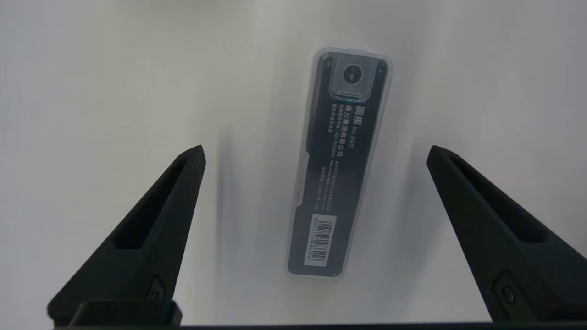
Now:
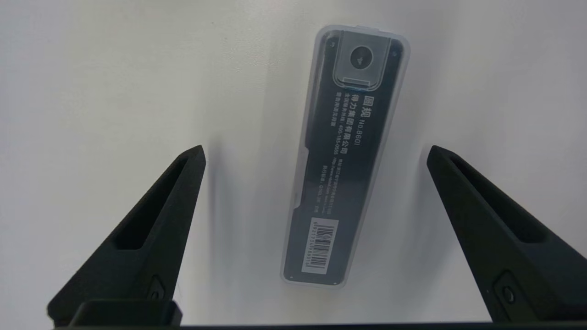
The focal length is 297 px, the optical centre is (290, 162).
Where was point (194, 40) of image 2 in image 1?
[207, 60]
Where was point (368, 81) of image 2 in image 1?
[359, 94]
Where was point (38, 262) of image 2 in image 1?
[54, 267]
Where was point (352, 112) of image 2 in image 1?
[346, 121]
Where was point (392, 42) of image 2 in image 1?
[378, 61]
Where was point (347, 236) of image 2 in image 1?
[344, 231]
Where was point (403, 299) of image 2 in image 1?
[396, 291]
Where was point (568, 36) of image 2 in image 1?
[523, 54]
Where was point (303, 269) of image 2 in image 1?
[305, 262]
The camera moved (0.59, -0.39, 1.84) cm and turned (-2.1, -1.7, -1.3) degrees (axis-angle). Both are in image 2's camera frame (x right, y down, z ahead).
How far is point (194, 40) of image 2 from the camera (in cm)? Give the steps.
In image 1: (207, 60)
Lens distortion: small
Without the rotation = (207, 60) rotated by (2.1, 1.7, 1.3) degrees = (218, 47)
Disparity in x = 218 - 194 = 24 px
Pixels from centre = 218 - 290 = -72 px
Depth = (focal length * move right - pixels from centre * move ahead) / disparity = (297 * 0.59 - (-72) * 1.84) / 24 = (175.23 - (-132.48)) / 24 = 307.71 / 24 = 12.8 cm
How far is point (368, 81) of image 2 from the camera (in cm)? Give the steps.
In image 1: (359, 94)
Lens distortion: small
Without the rotation = (359, 94) rotated by (2.1, 1.7, 1.3) degrees = (371, 84)
Disparity in x = 371 - 368 = 3 px, too small to triangulate
Depth: about 11.9 cm
